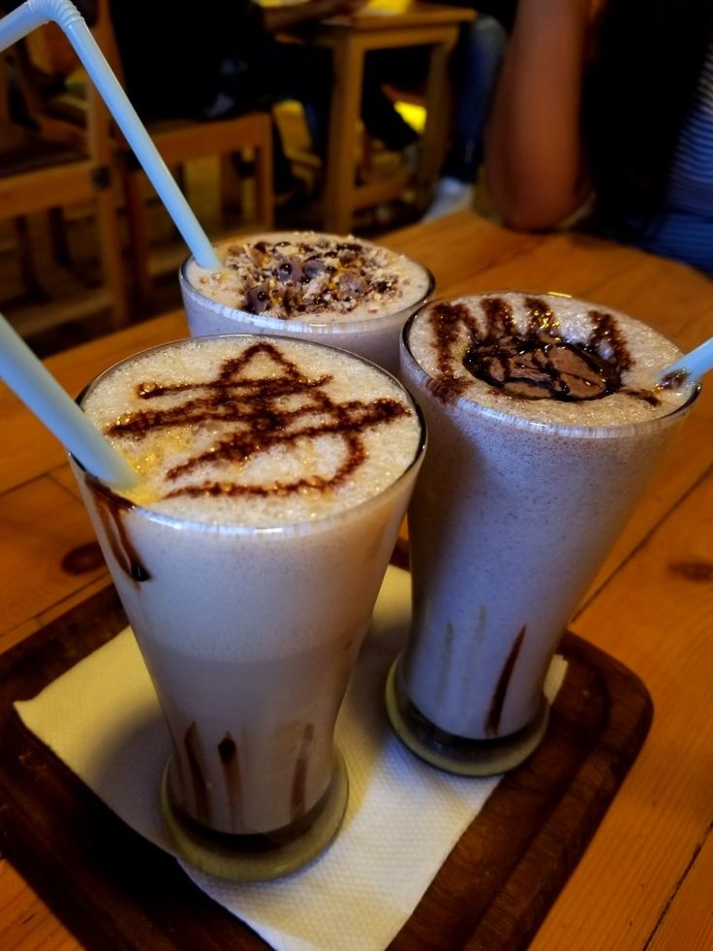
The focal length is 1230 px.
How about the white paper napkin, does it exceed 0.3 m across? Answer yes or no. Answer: No
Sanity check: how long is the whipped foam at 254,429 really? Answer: About 0.087 m
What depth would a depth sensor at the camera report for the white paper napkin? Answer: About 0.386 m
